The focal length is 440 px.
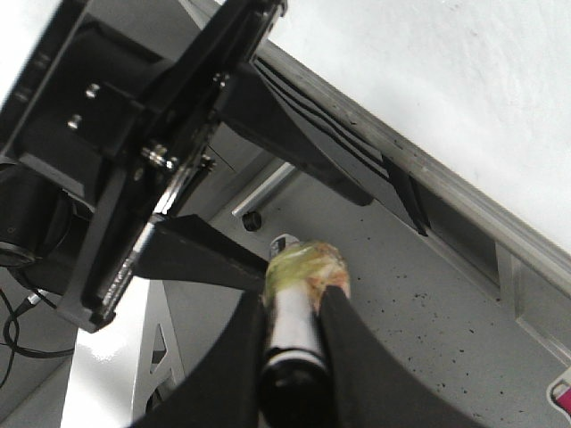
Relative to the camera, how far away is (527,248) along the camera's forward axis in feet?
0.802

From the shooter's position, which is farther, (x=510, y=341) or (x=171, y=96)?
(x=510, y=341)

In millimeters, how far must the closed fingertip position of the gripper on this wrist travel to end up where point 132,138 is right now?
91

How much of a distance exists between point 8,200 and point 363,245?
985mm

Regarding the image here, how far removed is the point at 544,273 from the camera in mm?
238

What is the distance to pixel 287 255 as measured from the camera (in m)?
0.137

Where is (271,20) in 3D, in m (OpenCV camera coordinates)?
(-0.008, -0.083, 0.199)

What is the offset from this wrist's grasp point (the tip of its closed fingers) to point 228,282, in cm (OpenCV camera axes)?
(-3.0, 0.6, 9.4)

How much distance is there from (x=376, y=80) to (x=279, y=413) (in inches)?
10.72

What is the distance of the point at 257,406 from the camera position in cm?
7.7

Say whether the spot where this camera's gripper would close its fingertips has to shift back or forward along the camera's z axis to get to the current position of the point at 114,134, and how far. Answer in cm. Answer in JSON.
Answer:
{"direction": "forward", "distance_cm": 3.9}

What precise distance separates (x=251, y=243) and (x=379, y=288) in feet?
1.471

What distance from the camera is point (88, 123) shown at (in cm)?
15.8

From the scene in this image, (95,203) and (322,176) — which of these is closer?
(95,203)

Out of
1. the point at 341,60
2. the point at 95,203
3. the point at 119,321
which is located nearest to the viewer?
the point at 95,203

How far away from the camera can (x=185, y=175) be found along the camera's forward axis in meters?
0.188

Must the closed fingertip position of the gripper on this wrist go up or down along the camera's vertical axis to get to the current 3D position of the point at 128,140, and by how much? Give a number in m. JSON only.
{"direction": "up", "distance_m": 0.055}

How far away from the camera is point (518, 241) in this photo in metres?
0.248

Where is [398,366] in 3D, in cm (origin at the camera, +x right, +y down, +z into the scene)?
(1.9, 2.8, 7.7)

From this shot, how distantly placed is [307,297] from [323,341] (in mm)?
21

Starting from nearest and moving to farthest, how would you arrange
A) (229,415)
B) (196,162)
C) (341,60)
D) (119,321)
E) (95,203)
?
(229,415)
(95,203)
(196,162)
(341,60)
(119,321)

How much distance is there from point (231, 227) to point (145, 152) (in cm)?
131.9

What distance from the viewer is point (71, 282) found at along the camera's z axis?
18.0cm

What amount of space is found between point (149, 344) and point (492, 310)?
824mm

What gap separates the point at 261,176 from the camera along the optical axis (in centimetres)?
147.3

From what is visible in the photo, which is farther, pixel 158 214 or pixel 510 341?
pixel 510 341

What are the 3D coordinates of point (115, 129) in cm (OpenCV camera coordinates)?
(-6.2, -2.7, 15.6)
